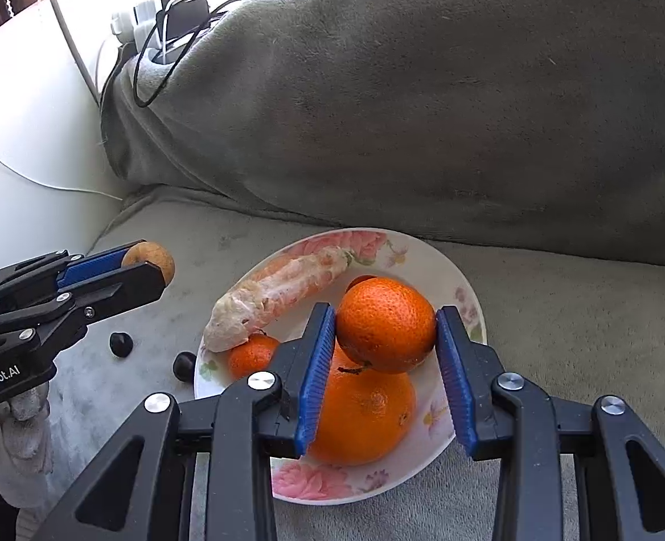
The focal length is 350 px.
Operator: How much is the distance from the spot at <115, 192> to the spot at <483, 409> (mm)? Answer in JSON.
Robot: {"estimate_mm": 603}
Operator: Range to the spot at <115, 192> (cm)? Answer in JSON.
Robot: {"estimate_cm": 49.6}
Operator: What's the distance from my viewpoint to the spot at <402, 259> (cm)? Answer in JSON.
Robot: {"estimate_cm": 22.5}
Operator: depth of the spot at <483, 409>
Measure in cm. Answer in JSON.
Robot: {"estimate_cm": 7.2}
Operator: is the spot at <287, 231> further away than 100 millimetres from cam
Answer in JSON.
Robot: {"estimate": true}
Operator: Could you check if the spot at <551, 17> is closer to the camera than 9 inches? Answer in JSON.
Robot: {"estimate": true}
